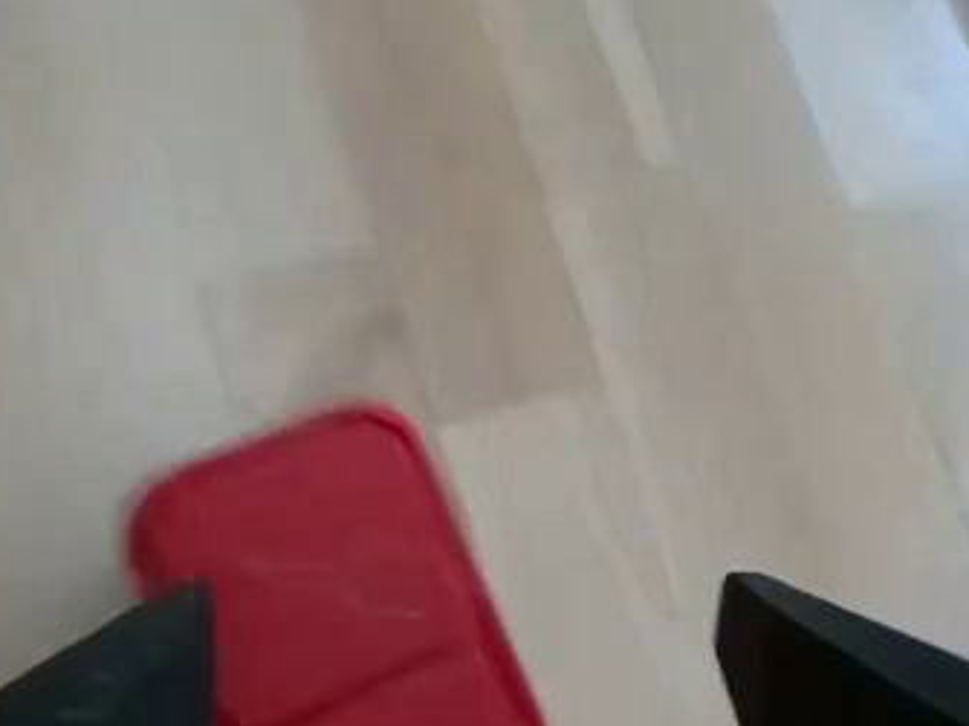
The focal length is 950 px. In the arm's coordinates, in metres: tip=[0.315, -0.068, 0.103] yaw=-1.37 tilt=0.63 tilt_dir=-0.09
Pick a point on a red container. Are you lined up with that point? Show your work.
Red container: pixel (374, 721)
Going straight down, the gripper lands at: (410, 645)
Offset right in the picture ≈ -0.005 m
Offset up in the picture ≈ -0.010 m
Picture right, in the arm's axes = (cos(yaw), sin(yaw)) = (cos(-1.37), sin(-1.37)) = (0.199, -0.980)
Picture up, in the arm's axes = (-sin(yaw), cos(yaw)) = (0.980, 0.199)
Move = offset right · picture right + offset up · picture up = -0.005 · (0.199, -0.980) + (-0.010) · (0.980, 0.199) = (-0.011, 0.003) m
New position = tip + move = (0.315, -0.068) + (-0.011, 0.003) = (0.304, -0.065) m
Distance to move = √((-0.011)² + 0.003²) = 0.011 m
Lined up (within 0.02 m)? 0.011 < 0.02, so yes
